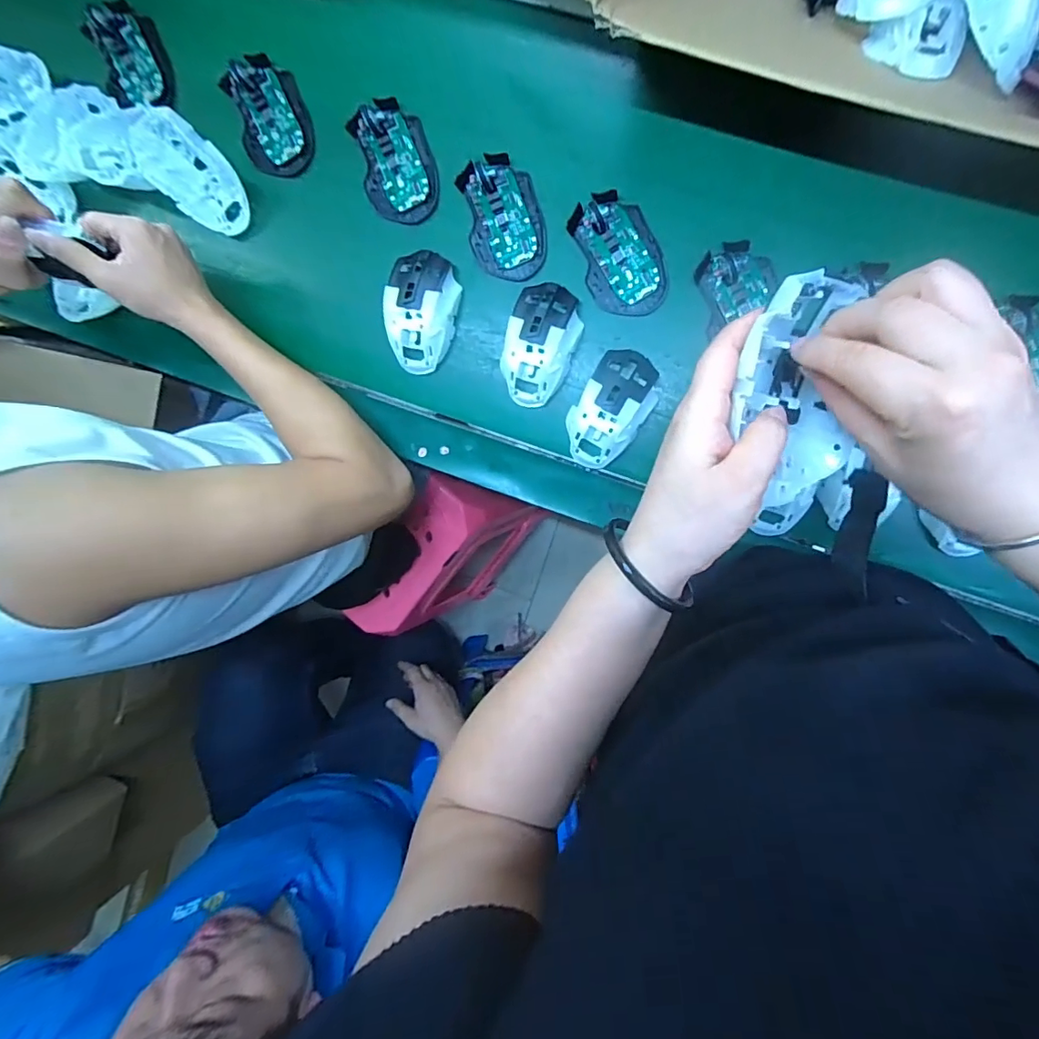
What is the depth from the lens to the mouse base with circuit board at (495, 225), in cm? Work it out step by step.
Opposite edges: (487, 154), (519, 282)
True size across the line of sight ≈ 12.8 cm
Apparent size = √((519 - 487)² + (282 - 154)²) = 132 px
Focal length ≈ 520 px
Distance from the camera = focal length × true size / apparent size = 520 × 12.8 / 132 = 50.4 cm
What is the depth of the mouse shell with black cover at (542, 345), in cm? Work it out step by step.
Opposite edges: (561, 285), (517, 405)
True size across the line of sight ≈ 12.3 cm
Apparent size = √((561 - 517)² + (405 - 285)²) = 128 px
Distance from the camera = focal length × true size / apparent size = 520 × 12.3 / 128 = 50.0 cm
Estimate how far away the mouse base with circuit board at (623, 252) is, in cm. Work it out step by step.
Opposite edges: (596, 192), (642, 316)
True size across the line of sight ≈ 12.4 cm
Apparent size = √((642 - 596)² + (316 - 192)²) = 132 px
Distance from the camera = focal length × true size / apparent size = 520 × 12.4 / 132 = 48.8 cm
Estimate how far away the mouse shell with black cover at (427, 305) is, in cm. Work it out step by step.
Opposite edges: (431, 250), (409, 374)
True size across the line of sight ≈ 12.4 cm
Apparent size = √((431 - 409)² + (374 - 250)²) = 126 px
Distance from the camera = focal length × true size / apparent size = 520 × 12.4 / 126 = 51.2 cm
